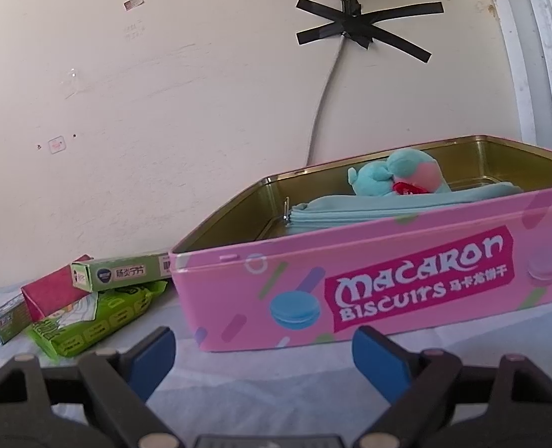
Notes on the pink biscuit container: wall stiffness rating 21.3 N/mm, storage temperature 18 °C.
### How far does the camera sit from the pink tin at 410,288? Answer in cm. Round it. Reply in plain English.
Its depth is about 19 centimeters.

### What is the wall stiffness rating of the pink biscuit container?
21.3 N/mm

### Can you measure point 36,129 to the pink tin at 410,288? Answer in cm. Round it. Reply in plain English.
Just about 60 centimeters.

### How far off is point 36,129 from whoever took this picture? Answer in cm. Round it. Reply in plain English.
Its depth is about 51 centimeters.

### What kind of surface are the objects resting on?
They are resting on a flat surface that looks covered with a pale cloth or sheet.

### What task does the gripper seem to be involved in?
It seems to be picking up items and placing them in or taking them out of the open container.

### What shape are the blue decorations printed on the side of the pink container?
They are round, like macarons seen at a slight angle.

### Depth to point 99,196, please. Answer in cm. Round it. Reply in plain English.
About 54 centimeters from the camera.

